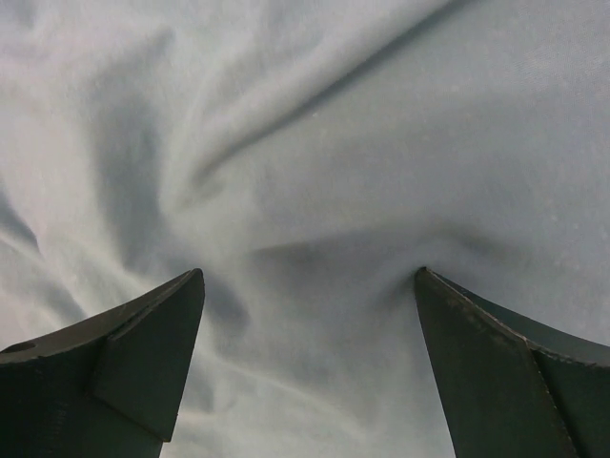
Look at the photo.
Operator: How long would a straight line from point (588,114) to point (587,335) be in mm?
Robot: As the crow flies, point (588,114) to point (587,335) is 81 mm.
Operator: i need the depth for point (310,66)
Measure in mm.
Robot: Point (310,66) has a depth from the camera of 143 mm.
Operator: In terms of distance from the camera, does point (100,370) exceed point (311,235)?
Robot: Nope
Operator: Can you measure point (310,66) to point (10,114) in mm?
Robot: From point (310,66) to point (10,114) it is 156 mm.
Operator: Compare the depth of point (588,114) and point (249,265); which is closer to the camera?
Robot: Between point (249,265) and point (588,114), the nearer to the camera turns out to be point (588,114).
